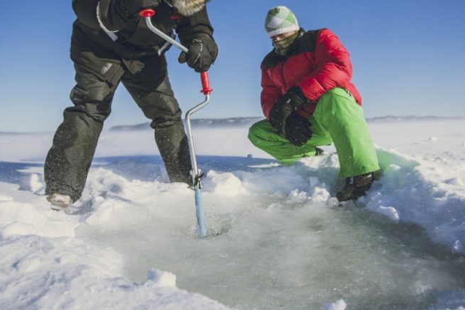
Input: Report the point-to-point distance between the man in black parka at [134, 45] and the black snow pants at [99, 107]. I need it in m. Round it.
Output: 0.4
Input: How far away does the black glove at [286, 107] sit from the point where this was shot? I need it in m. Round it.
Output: 2.2
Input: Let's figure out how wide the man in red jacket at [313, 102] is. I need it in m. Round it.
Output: 0.6
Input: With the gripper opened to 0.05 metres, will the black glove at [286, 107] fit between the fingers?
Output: No
